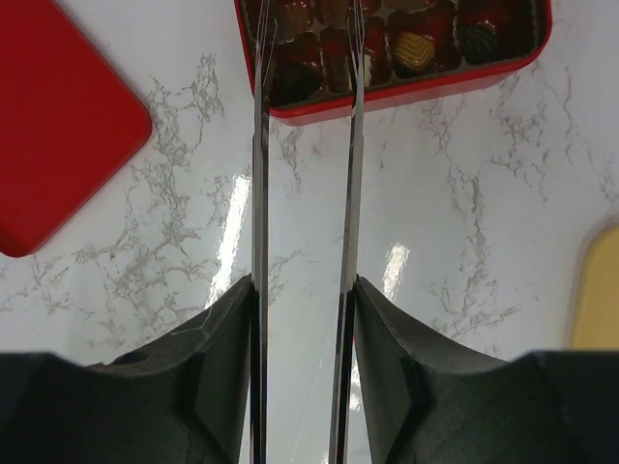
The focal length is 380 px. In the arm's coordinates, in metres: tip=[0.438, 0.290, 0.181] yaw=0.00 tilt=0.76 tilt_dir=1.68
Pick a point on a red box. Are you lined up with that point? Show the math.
Red box: pixel (437, 86)
Spot straight below the gripper: (325, 235)
Gap right in the image: about 0.073 m
Gap up in the image: about 0.101 m
Image right, in the arm's axes = (cos(yaw), sin(yaw)) = (cos(0.00), sin(0.00)) = (1.000, 0.000)
Image up, in the arm's axes = (-sin(yaw), cos(yaw)) = (0.000, 1.000)
Move = gap right * image right + gap up * image up = 0.073 * (1.000, 0.000) + 0.101 * (0.000, 1.000) = (0.073, 0.101) m
Goal = tip + move = (0.438, 0.290) + (0.073, 0.101) = (0.511, 0.391) m
Length of the move = sqrt(0.073^2 + 0.101^2) = 0.125 m
Lined up (within 0.02 m)? 0.125 >= 0.02, so no
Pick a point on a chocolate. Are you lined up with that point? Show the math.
Chocolate: pixel (413, 50)
Spot straight below the gripper: (325, 235)
Gap right in the image: about 0.061 m
Gap up in the image: about 0.130 m
Image right, in the arm's axes = (cos(yaw), sin(yaw)) = (cos(0.00), sin(0.00)) = (1.000, 0.000)
Image up, in the arm's axes = (-sin(yaw), cos(yaw)) = (0.000, 1.000)
Move = gap right * image right + gap up * image up = 0.061 * (1.000, 0.000) + 0.130 * (0.000, 1.000) = (0.061, 0.130) m
Goal = tip + move = (0.438, 0.290) + (0.061, 0.130) = (0.499, 0.420) m
Length of the move = sqrt(0.061^2 + 0.130^2) = 0.144 m
Lined up (within 0.02 m)? 0.144 >= 0.02, so no
